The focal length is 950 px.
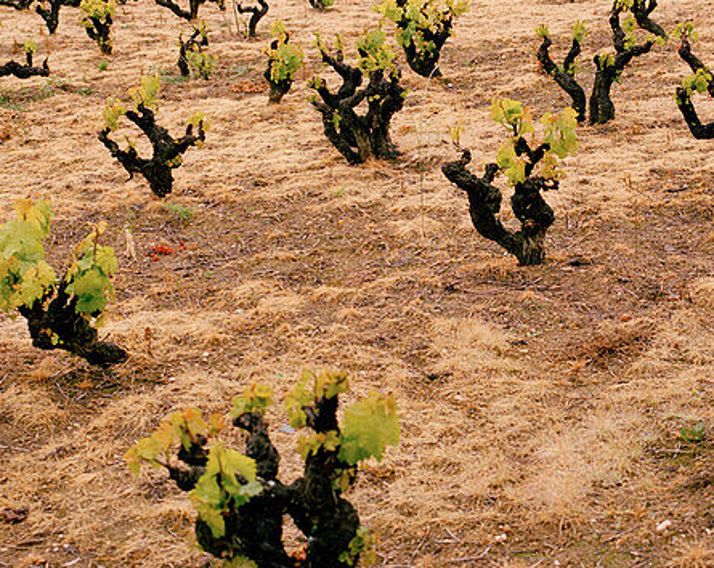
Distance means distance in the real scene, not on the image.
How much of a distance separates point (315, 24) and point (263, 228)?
11973 mm

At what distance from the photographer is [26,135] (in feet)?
45.7

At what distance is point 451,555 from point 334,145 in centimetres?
694

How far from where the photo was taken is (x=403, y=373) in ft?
22.5

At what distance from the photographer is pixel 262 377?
22.8 feet

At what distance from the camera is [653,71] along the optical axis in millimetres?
14114

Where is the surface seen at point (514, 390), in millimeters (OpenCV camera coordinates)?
(1063, 692, 6498)

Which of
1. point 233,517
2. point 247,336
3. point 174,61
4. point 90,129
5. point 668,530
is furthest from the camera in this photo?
point 174,61

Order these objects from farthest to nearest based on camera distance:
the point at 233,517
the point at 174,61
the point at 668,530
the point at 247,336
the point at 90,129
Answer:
the point at 174,61 → the point at 90,129 → the point at 247,336 → the point at 668,530 → the point at 233,517

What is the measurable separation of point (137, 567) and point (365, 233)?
4686 millimetres

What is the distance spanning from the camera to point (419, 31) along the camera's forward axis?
1344 centimetres

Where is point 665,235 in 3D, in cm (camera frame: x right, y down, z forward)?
(281, -45, 850)

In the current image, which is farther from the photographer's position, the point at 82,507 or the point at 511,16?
the point at 511,16

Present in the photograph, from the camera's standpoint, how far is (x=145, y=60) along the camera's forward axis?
741 inches

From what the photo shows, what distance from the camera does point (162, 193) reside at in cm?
1061

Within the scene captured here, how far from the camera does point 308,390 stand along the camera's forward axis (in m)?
4.17

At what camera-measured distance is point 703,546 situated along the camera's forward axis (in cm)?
486

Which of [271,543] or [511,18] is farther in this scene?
[511,18]

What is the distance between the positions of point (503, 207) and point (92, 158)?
19.1ft

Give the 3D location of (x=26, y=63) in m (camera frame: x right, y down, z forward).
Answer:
(-5.58, -3.80, 16.46)

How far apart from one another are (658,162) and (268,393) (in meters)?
7.09

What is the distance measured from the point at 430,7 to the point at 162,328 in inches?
307

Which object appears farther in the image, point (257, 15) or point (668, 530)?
point (257, 15)
